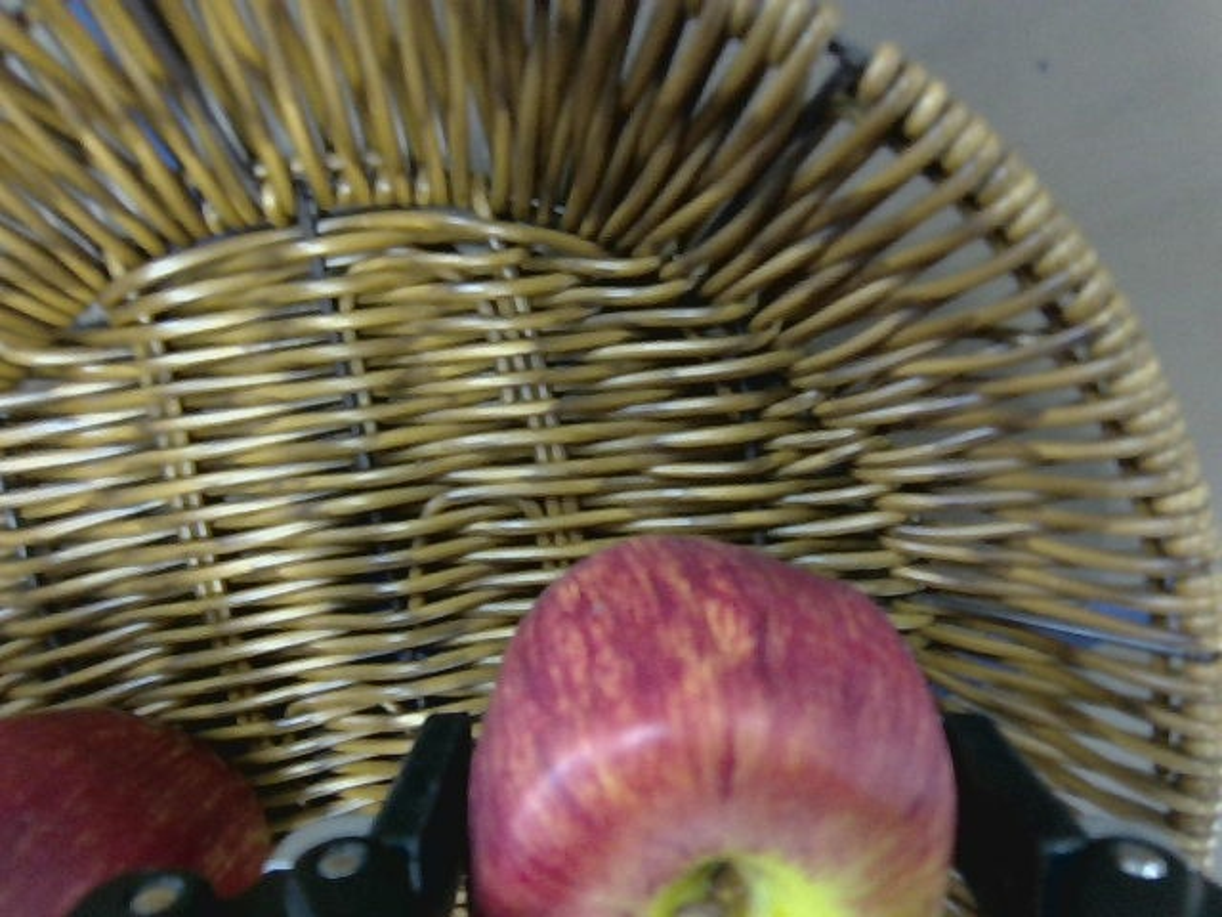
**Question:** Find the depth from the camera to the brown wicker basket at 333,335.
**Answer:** 15.1 cm

